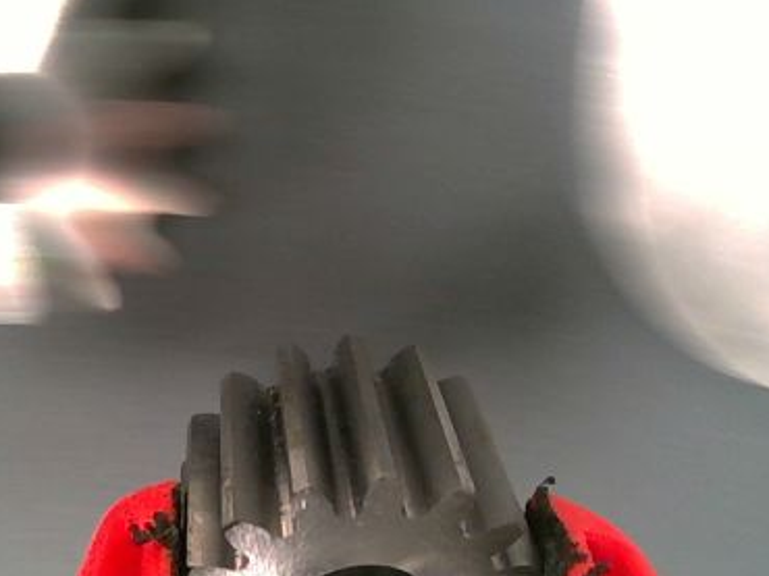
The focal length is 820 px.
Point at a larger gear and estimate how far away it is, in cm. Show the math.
Position in the image: (362, 541)
Endpoints: (187, 528), (521, 517)
Size in the image = √((521 - 187)² + (528 - 517)²) = 334 px
True size ≈ 3.5 cm
Distance = focal length × true size / size in the image = 820 × 3.5 / 334 = 8.6 cm
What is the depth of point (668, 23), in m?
0.119
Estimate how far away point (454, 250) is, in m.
0.142
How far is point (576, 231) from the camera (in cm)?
14.1
